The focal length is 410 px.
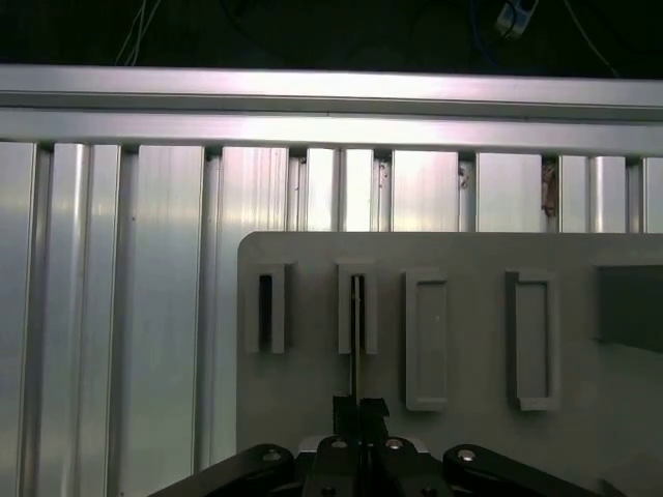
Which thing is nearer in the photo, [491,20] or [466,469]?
[466,469]

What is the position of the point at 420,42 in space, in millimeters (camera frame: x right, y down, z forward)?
(231, -541, 1042)

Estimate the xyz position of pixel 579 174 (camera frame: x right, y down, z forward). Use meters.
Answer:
(0.118, -0.038, 0.192)

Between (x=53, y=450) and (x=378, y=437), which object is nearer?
(x=378, y=437)

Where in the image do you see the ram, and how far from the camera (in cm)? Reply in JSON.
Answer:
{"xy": [356, 331], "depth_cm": 16.3}

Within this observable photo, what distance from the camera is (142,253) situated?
19.2cm

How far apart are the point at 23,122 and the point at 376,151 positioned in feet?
0.55

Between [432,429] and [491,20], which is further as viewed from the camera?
[491,20]

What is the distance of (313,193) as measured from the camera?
0.19m

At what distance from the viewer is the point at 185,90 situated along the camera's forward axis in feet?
0.63

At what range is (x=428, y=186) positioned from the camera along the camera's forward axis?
192mm

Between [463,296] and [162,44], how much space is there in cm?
114.4

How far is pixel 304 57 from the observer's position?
41.02 inches

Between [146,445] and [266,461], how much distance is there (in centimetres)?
11.7

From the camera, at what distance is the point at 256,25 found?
104.7 cm

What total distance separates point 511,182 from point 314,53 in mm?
984

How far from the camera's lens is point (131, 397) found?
18.8cm

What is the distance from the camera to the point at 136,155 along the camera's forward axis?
197mm
